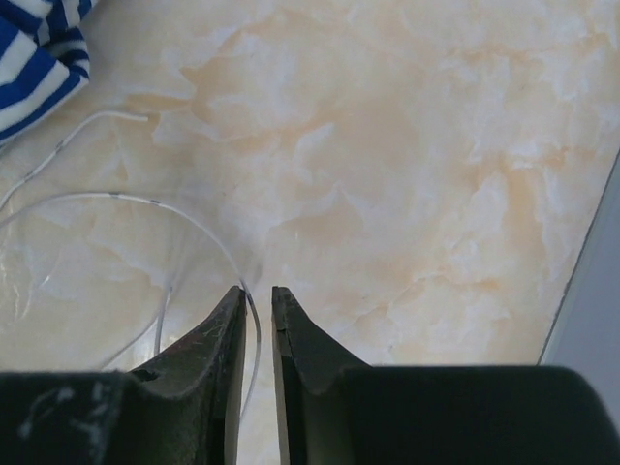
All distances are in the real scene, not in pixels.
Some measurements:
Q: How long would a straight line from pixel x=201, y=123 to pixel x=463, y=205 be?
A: approx 0.128 meters
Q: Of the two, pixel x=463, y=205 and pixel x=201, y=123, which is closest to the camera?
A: Pixel x=201, y=123, by the look of it.
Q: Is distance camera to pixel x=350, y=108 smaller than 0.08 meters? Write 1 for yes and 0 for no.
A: 0
